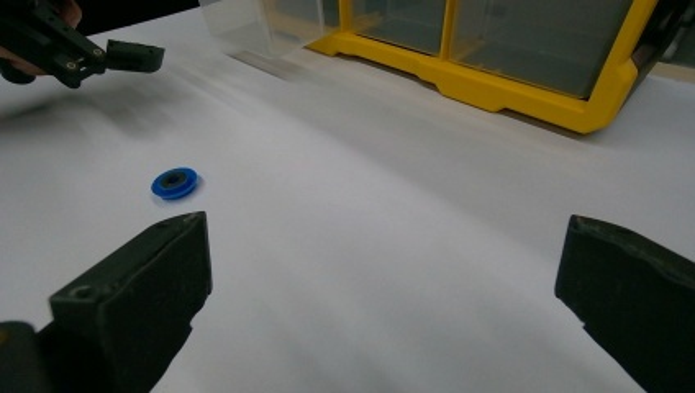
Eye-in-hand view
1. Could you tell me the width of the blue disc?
Approximately 28 mm.
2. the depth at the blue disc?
Approximately 235 mm.
